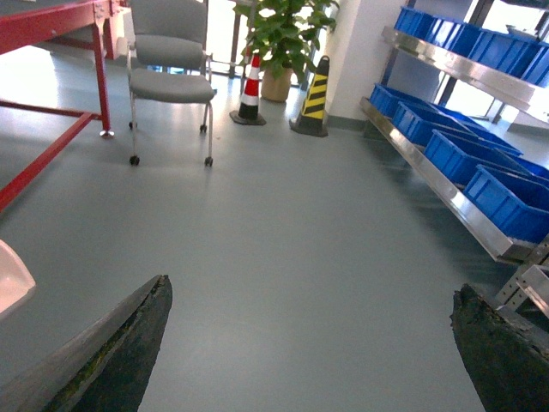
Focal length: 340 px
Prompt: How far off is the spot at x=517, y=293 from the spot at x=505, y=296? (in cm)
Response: Approximately 6.7 cm.

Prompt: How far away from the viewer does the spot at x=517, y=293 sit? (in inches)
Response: Approximately 59.9 in.

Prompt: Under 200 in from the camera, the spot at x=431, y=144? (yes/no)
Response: Yes.

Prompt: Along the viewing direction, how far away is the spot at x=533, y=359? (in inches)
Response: Approximately 2.8 in.

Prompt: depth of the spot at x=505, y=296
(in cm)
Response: Approximately 158.2 cm.

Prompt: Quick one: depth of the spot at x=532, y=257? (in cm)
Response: Approximately 143.7 cm.

